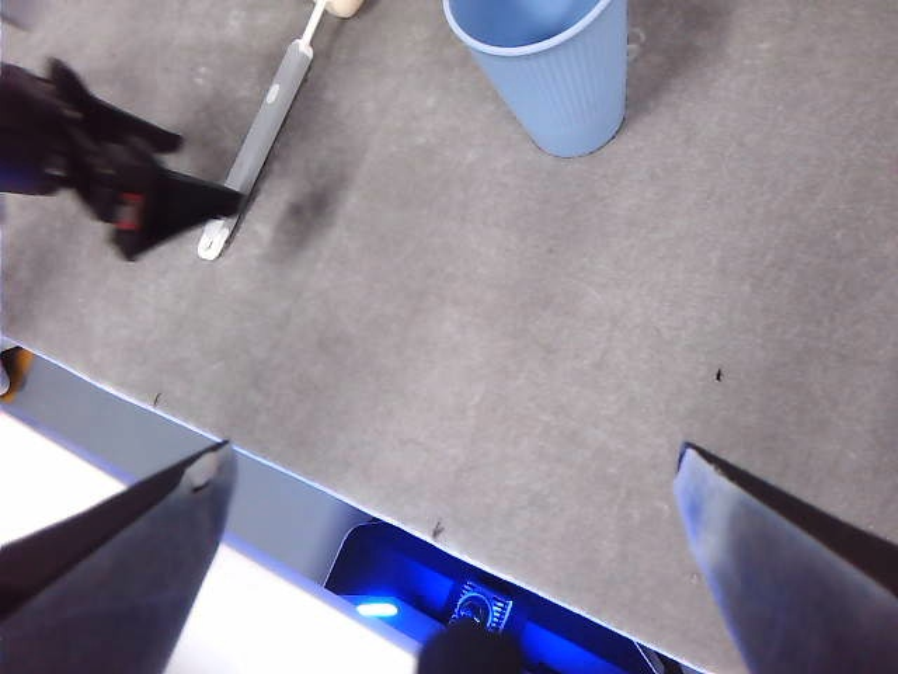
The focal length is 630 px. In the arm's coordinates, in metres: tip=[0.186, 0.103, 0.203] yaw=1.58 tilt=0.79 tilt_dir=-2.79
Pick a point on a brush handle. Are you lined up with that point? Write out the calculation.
Brush handle: at (298, 59)
Where the gripper would land if lowered vertically: (585, 527)
Gap right in the picture ~ -0.179 m
Gap up in the picture ~ 0.319 m
Picture right, in the arm's axes = (cos(yaw), sin(yaw)) = (cos(1.58), sin(1.58)) = (-0.009, 1.000)
Picture up, in the arm's axes = (-sin(yaw), cos(yaw)) = (-1.000, -0.009)
Move = gap right * picture right + gap up * picture up = -0.179 * (-0.009, 1.000) + 0.319 * (-1.000, -0.009) = (-0.317, -0.182) m
Target = tip + move = (0.186, 0.103) + (-0.317, -0.182) = (-0.131, -0.079) m
Distance to move = sqrt((-0.317)**2 + (-0.182)**2) = 0.366 m
Lined up (within 0.02 m)? 0.366 >= 0.02, so no
